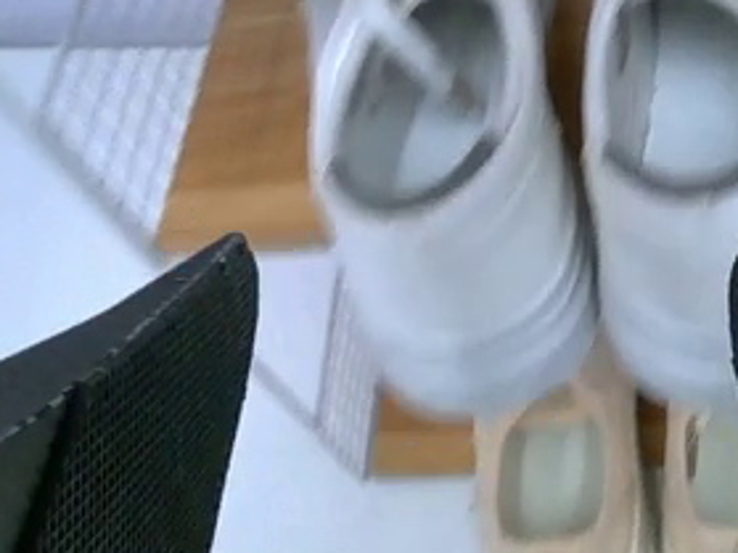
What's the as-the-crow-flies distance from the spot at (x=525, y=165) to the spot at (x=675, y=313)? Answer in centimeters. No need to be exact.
distance from the spot at (x=525, y=165) to the spot at (x=675, y=313) is roughly 5cm
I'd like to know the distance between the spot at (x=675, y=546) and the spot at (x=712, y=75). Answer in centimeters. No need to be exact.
Measured in 3D, the distance from the spot at (x=675, y=546) to the spot at (x=712, y=75) is 24cm.
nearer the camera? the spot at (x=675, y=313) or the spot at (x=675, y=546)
Weighing the spot at (x=675, y=313) against the spot at (x=675, y=546) for camera distance, the nearer is the spot at (x=675, y=313).
